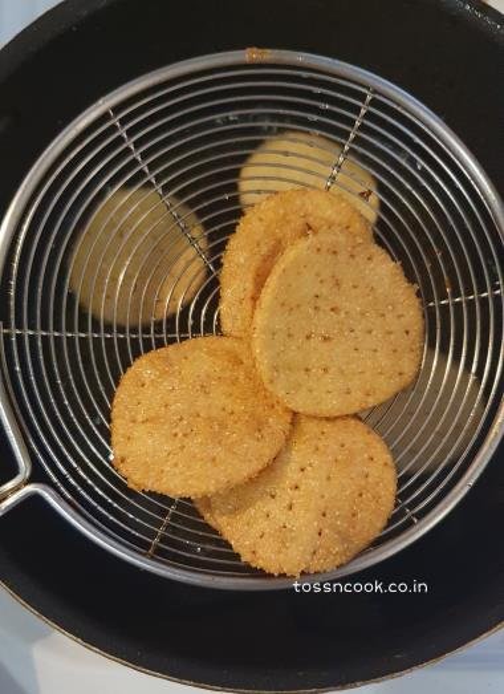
> Roughly how long would you say the pale yellow cracker @ (312, 499) is?
0.061 m
> What's the range from the camera to the pale yellow cracker @ (312, 499)?
0.399 m
